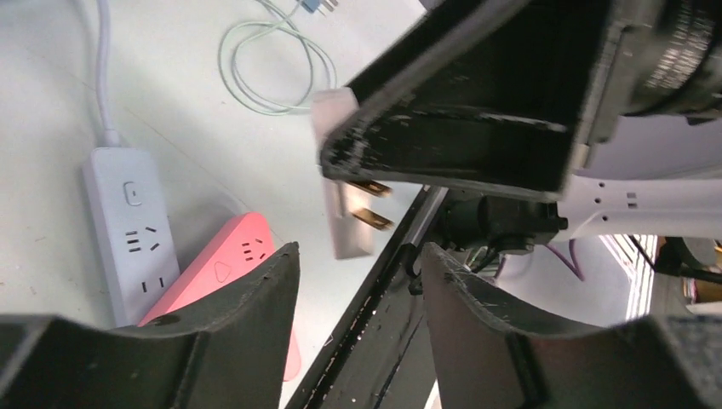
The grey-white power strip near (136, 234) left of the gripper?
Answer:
yes
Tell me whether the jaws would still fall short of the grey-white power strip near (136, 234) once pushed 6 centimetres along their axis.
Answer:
yes
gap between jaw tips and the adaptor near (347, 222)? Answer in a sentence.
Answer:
The gap between the jaw tips and the adaptor near (347, 222) is about 0.6 inches.
